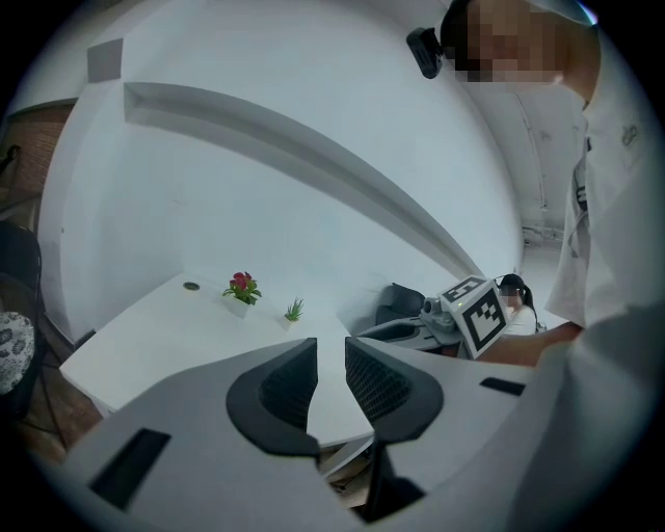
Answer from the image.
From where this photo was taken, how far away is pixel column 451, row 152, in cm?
70.0 centimeters
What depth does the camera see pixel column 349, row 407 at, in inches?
12.0 inches
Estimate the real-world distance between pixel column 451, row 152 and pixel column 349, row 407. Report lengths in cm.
131.2 centimeters
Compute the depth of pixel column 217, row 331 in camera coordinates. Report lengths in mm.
365 millimeters
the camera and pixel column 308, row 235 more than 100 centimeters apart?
nope
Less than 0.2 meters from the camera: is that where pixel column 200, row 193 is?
nope
